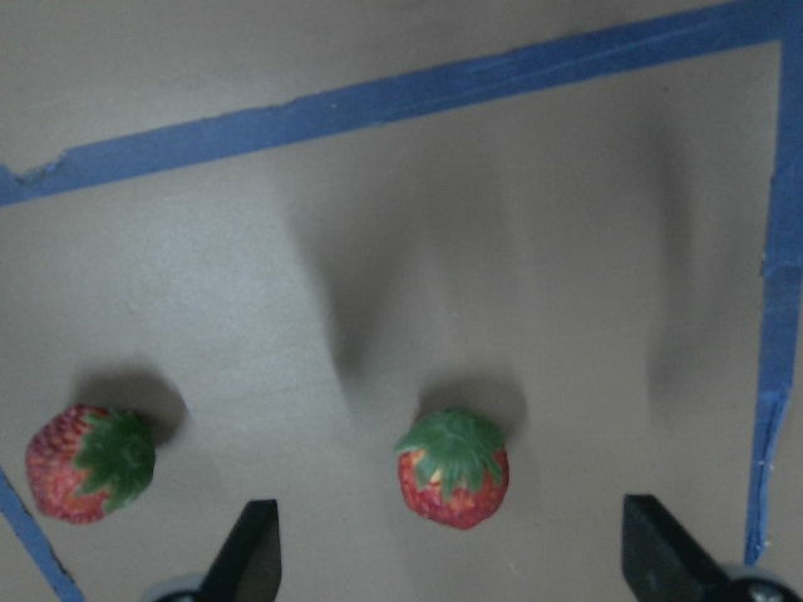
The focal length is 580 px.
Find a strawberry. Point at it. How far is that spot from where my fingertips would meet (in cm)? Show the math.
Where the fingertips would meet: pixel (447, 512), depth ≈ 16.0 cm
Strawberry: pixel (90, 458), depth ≈ 15.2 cm
Forward = object depth - fingertip depth = 15.2 - 16.0 = -0.8 cm
Right of the fingertips ≈ -9.4 cm
Down from the fingertips ≈ -1.7 cm
Straight-line distance = √(forward² + right² + down²) = √((-0.8)² + (-9.4)² + (-1.7)²) = 9.6 cm
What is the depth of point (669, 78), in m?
0.131
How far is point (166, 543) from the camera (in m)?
0.198
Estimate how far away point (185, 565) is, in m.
0.203
